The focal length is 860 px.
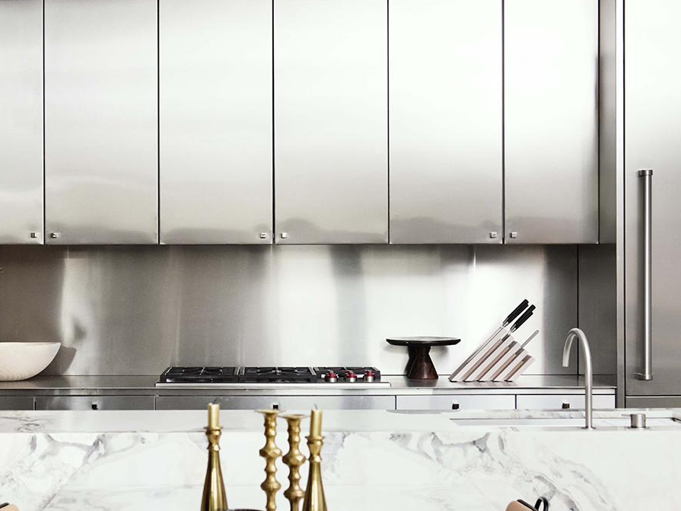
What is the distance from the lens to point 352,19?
3.93 meters

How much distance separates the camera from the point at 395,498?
6.55 ft

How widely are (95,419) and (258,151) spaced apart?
5.57ft

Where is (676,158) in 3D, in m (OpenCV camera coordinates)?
(1.42, -0.41, 3.85)

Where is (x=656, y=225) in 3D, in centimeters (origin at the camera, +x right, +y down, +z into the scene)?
(133, -12, 382)

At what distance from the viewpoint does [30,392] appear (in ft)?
11.5

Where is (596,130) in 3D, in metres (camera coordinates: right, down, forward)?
(1.14, -0.55, 4.02)

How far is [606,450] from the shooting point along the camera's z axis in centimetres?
237

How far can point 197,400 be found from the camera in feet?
11.9

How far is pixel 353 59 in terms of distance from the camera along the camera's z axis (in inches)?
155

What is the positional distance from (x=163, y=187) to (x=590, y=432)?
220 centimetres

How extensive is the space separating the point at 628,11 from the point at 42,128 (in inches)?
102

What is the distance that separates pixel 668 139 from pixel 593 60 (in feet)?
1.62

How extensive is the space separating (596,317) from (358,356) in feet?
3.67

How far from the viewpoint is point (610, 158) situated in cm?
390

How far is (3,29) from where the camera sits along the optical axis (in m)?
3.77

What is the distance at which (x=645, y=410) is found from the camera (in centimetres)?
267

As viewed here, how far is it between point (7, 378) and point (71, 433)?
5.40 feet
